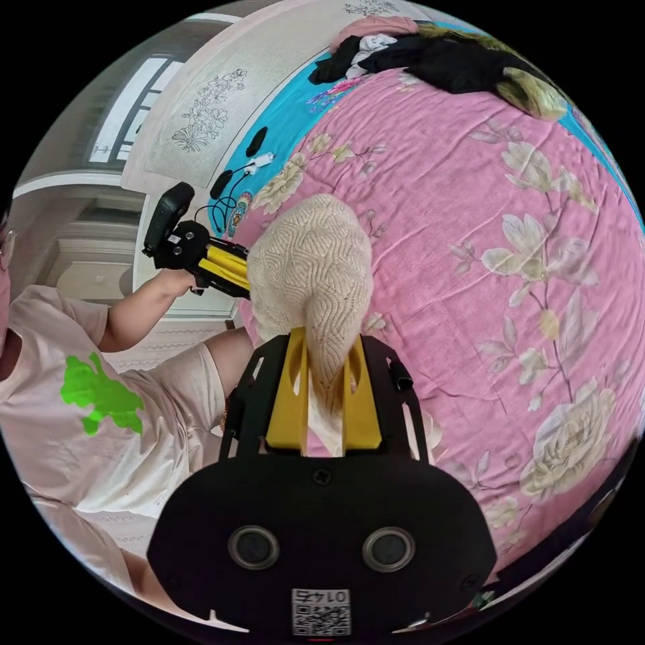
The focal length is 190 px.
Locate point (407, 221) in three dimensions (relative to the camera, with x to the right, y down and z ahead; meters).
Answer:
(0.119, -0.145, 0.216)

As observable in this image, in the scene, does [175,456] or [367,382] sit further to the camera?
[175,456]

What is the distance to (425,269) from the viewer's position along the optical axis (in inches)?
8.23

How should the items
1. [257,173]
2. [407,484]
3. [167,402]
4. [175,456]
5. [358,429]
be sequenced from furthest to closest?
[257,173]
[167,402]
[175,456]
[358,429]
[407,484]

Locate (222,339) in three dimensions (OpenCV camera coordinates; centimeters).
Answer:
(-31.9, 3.8, 55.5)

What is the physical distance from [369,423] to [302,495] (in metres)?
0.04

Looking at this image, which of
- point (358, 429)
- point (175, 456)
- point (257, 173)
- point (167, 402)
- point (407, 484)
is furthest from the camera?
point (257, 173)

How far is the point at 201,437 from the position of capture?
1.254 ft

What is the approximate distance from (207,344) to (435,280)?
1.986ft

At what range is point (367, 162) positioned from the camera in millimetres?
244

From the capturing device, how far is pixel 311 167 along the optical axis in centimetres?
32.6

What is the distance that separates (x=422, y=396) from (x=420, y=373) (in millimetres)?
31

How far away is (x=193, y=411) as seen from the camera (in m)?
0.41

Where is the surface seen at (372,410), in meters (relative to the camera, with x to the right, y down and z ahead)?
(0.020, 0.032, 0.068)

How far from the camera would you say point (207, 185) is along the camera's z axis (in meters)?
0.65

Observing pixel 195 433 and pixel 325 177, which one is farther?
pixel 195 433

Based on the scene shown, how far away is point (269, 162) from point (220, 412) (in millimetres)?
801

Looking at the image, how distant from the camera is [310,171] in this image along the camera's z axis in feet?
1.08

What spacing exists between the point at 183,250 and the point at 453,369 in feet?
1.18

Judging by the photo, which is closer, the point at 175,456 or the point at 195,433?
the point at 175,456

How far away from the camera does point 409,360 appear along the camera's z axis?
0.23 m

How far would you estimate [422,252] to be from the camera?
0.21m

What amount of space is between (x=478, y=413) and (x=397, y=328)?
0.16 meters
